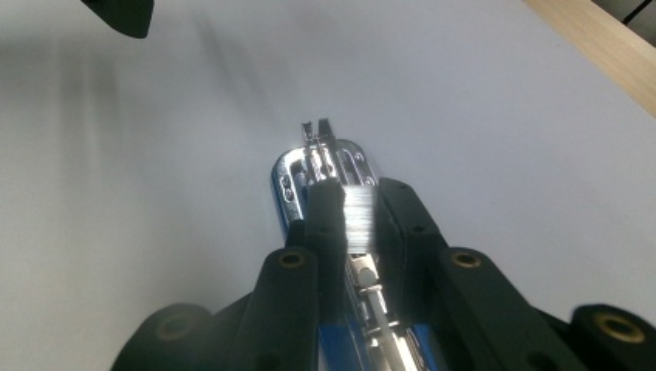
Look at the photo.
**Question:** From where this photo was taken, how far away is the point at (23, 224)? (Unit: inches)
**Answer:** approx. 7.4in

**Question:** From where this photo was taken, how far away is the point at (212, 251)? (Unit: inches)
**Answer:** approx. 7.1in

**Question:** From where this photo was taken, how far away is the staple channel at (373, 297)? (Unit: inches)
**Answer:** approx. 5.2in

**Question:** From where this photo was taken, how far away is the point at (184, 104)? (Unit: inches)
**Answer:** approx. 9.3in

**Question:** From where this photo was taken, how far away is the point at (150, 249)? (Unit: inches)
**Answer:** approx. 7.1in

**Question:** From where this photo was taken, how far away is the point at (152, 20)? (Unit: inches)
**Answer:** approx. 11.5in

